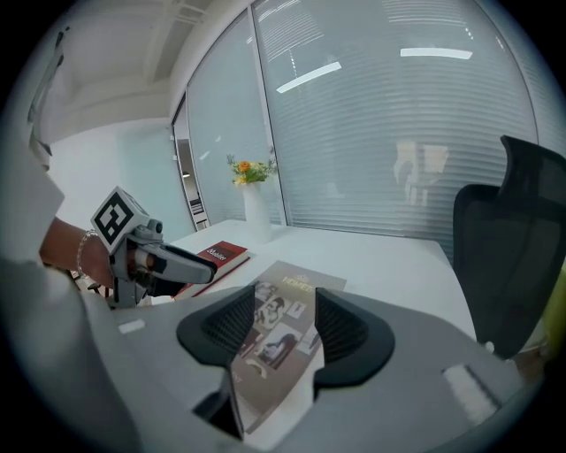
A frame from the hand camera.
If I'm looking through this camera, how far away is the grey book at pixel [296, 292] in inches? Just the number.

8.4

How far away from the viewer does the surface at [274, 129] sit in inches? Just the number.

21.0

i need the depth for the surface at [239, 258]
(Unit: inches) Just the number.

14.9

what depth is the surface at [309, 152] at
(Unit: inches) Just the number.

19.2

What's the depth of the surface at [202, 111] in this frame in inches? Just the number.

32.4

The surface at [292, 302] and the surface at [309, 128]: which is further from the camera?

surface at [309, 128]

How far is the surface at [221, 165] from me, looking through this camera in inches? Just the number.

34.2

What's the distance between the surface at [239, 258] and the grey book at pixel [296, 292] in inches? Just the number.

9.0

